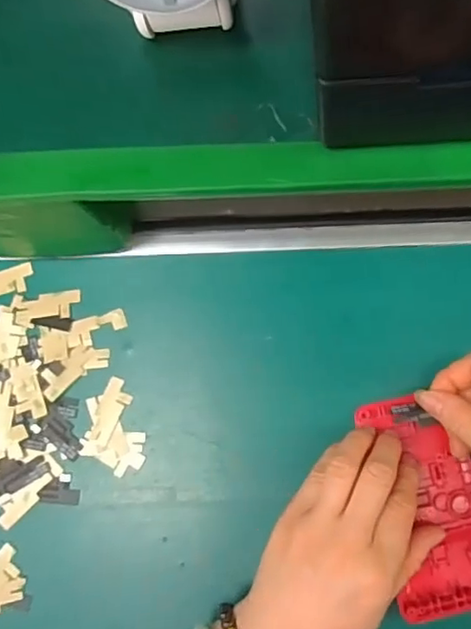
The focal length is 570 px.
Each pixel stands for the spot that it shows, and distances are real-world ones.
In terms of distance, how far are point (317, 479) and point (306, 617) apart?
65mm

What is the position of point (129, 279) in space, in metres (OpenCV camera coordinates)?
(-0.097, -0.034, 0.564)

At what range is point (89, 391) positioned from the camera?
1.224ft

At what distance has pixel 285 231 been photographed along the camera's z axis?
38.6 cm

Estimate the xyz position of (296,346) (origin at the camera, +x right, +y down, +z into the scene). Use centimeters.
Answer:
(7.1, 3.6, 62.0)

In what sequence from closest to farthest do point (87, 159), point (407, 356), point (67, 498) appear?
point (87, 159), point (67, 498), point (407, 356)

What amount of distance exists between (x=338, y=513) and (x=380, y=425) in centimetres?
6.6

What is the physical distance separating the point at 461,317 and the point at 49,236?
0.41 metres

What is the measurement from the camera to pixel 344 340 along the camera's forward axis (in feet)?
2.03

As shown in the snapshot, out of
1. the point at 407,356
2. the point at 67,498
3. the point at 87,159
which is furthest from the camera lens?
the point at 407,356

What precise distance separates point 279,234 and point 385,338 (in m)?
0.27

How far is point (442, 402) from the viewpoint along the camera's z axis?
309 mm

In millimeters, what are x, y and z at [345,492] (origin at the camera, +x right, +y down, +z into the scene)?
(59, 93, 291)

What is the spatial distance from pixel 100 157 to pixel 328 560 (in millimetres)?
225

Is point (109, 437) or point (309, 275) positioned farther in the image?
point (309, 275)

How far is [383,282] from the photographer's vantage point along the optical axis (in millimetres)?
601

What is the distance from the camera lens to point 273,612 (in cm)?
28.8

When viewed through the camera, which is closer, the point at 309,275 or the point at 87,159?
the point at 87,159

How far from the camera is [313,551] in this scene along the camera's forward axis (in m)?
0.28

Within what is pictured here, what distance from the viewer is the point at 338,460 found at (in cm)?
29.9

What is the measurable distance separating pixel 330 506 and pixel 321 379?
1.099 feet

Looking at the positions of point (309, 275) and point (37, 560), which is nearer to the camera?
point (37, 560)

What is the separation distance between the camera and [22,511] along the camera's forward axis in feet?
1.21
